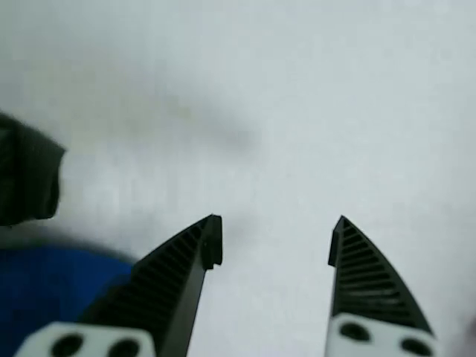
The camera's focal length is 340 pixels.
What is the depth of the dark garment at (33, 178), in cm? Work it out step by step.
Physical size ≈ 3.9 cm
Endpoints: (33, 128), (33, 219)
Apparent size = 219 - 128 = 91 px
Depth = focal length · physical size / apparent size = 340 · 3.9 / 91 = 14.6 cm
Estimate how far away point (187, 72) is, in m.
0.148
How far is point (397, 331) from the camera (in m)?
0.074
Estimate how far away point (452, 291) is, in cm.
18.6
